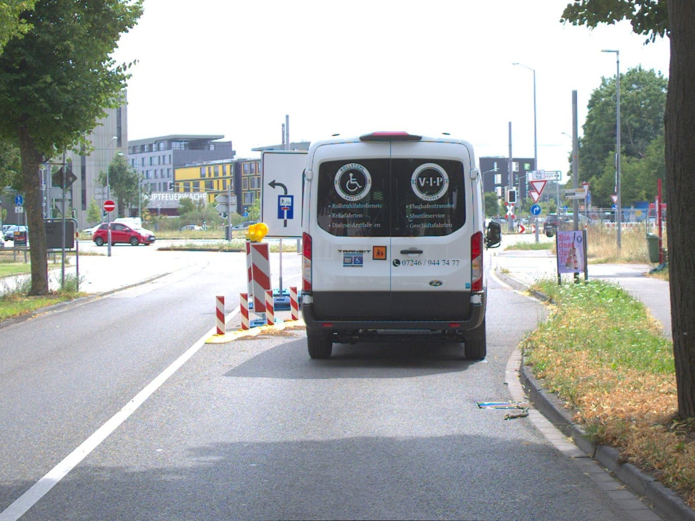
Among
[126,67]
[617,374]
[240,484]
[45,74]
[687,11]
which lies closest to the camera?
[240,484]

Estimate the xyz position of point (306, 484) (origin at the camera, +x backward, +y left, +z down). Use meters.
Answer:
(-8.77, 0.24, 1.31)

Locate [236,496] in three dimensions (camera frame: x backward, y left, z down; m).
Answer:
(-8.43, 0.63, 1.32)

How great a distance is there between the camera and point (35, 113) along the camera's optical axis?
30005 millimetres

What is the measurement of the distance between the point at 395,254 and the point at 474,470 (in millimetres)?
6111

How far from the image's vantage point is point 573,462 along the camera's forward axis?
9.65 meters

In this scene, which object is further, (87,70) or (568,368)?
(87,70)

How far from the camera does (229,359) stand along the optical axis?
55.1 ft

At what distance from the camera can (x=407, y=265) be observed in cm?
1521

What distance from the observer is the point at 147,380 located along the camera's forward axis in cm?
1458

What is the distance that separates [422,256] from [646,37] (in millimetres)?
4610

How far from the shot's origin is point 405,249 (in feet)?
50.1

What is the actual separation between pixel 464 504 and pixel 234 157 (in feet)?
64.5

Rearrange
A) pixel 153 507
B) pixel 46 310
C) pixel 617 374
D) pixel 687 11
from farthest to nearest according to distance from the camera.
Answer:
pixel 46 310 → pixel 617 374 → pixel 687 11 → pixel 153 507

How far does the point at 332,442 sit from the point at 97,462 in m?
1.82

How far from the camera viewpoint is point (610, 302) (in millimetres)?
24567

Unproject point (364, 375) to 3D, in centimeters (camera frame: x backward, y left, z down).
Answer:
(-1513, -17, 116)

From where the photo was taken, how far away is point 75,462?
9405 mm

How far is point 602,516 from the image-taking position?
7.88 metres

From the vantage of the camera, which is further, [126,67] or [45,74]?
[126,67]

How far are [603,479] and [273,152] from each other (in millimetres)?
18424

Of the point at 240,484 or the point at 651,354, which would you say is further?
the point at 651,354

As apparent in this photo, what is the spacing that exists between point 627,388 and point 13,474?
542cm
